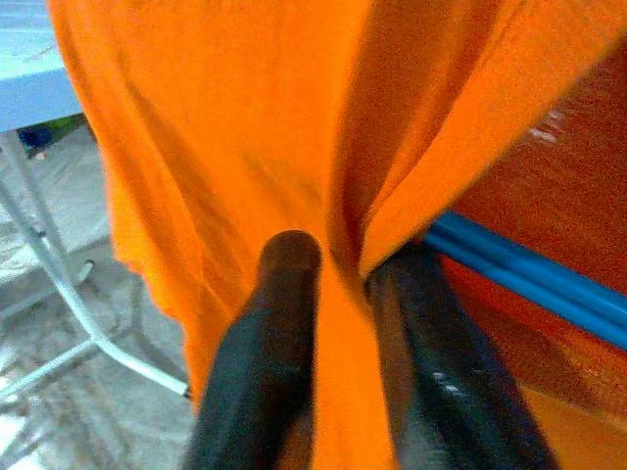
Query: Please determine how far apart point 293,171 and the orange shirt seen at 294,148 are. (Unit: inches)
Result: 0.3
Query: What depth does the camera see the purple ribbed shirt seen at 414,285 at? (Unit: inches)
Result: not visible
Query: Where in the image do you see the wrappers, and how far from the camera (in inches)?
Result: not found
